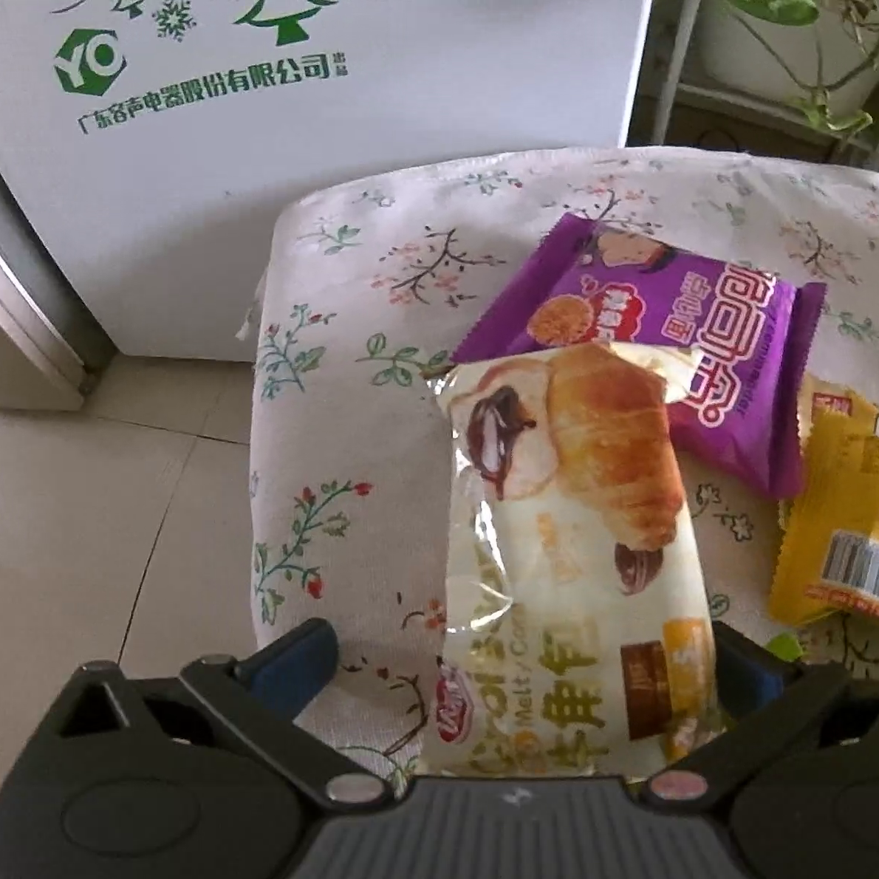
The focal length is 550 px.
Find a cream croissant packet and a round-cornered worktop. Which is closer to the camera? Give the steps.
Cream croissant packet: at (561, 532), depth ≈ 11.3 cm
Round-cornered worktop: at (346, 311), depth ≈ 20.0 cm
Compare the depths: 11.3 < 20.0
Closer: cream croissant packet
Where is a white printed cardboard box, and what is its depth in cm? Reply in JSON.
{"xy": [302, 148], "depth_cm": 26.8}
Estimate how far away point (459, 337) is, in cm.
19.4
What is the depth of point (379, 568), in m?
0.15
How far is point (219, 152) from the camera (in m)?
0.27
